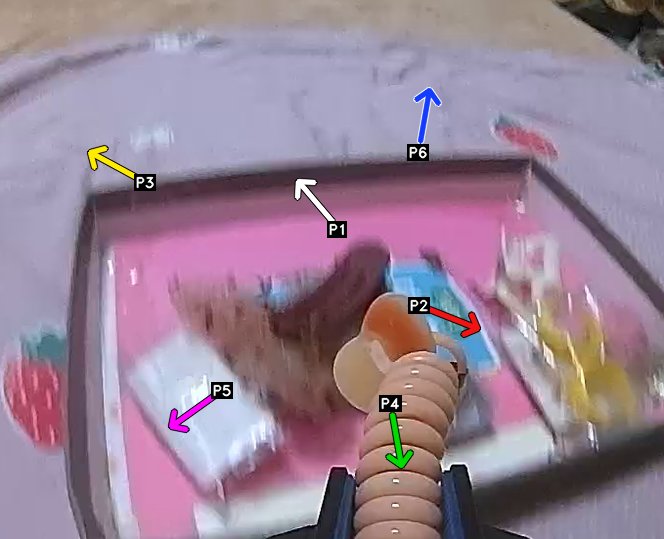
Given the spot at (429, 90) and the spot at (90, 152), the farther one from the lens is the spot at (429, 90).
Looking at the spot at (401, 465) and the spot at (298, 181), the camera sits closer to the spot at (401, 465).
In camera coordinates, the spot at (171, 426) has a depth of 236 mm.
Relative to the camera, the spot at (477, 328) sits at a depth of 318 mm.
